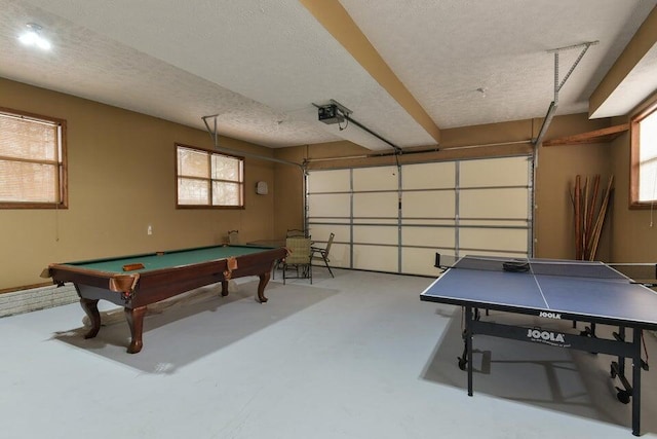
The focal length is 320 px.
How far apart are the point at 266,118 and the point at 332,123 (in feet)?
6.29

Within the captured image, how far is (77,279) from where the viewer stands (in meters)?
3.09

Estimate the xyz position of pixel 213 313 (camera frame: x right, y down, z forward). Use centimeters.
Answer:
(-152, 123, 423)

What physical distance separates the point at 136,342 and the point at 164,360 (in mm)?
382

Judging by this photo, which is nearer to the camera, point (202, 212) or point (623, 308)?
point (623, 308)

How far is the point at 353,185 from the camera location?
755cm

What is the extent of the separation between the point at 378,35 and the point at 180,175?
476cm

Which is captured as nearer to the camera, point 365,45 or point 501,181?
point 365,45

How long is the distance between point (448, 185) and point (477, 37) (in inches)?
148

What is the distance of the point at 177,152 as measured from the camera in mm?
6145

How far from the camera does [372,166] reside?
730 centimetres

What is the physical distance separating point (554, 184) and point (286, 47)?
212 inches

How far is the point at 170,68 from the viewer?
12.3 feet

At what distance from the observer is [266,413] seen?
2135 mm

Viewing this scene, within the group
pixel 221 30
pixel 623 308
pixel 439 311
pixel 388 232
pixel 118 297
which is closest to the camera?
pixel 623 308

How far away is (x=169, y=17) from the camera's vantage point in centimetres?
215

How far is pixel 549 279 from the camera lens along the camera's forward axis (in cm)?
288

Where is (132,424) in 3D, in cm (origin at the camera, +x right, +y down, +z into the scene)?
(-124, 129, 202)

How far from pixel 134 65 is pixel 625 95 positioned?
5.65 metres

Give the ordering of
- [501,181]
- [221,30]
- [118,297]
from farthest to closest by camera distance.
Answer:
[501,181] > [118,297] > [221,30]

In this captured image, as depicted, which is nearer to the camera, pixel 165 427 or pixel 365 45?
pixel 165 427

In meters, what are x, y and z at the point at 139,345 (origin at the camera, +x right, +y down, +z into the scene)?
(-1.80, 1.20, 3.05)

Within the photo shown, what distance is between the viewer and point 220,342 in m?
3.27
